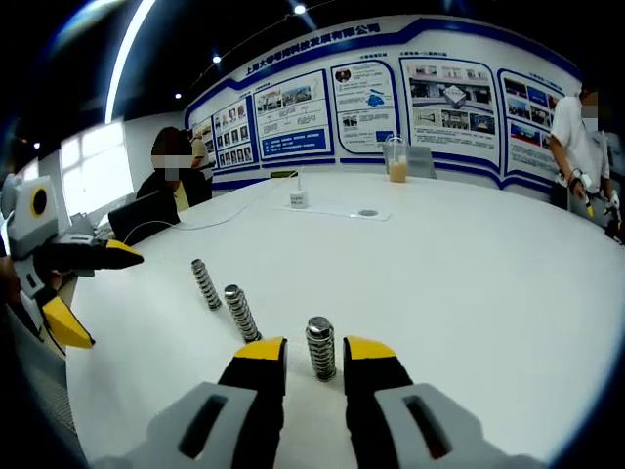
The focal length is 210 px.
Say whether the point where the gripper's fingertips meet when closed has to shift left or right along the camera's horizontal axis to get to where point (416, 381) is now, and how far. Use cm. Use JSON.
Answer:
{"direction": "right", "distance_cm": 6.7}

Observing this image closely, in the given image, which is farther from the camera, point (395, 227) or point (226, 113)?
point (226, 113)

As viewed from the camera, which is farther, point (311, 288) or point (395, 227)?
point (395, 227)

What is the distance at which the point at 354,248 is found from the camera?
292mm

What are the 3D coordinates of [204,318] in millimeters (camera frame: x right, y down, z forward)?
(-119, 81, 185)

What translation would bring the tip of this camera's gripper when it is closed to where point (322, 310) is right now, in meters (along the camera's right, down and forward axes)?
(0.002, 0.004, 0.064)

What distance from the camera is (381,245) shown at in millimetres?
293

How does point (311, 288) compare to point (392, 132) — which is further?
point (392, 132)

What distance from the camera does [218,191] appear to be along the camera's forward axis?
3793mm

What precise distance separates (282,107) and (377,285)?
272.5cm

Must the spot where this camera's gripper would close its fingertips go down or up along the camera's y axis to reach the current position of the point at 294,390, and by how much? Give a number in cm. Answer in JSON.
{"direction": "down", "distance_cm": 4.2}

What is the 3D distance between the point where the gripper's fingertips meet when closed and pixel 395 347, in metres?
0.065

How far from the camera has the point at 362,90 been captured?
65.28 inches

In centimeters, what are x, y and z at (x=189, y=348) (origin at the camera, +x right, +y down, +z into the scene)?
(-11.8, 10.0, 14.6)

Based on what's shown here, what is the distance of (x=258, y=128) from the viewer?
2.568 meters

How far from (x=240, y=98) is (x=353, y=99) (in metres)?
1.850

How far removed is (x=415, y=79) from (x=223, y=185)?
3591mm

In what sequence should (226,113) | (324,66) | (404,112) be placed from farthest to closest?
1. (226,113)
2. (324,66)
3. (404,112)

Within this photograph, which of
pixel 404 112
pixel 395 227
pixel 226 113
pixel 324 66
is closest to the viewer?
pixel 395 227

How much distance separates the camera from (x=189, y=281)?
24.8 cm

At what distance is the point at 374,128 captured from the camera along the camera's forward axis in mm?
1821

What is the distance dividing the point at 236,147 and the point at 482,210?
3410 mm

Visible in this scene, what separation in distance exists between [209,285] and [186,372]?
0.094 metres

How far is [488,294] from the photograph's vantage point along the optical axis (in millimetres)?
163

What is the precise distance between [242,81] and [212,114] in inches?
39.52

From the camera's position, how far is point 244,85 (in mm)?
2318

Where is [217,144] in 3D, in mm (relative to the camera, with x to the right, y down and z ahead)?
(-1821, -1799, 3167)
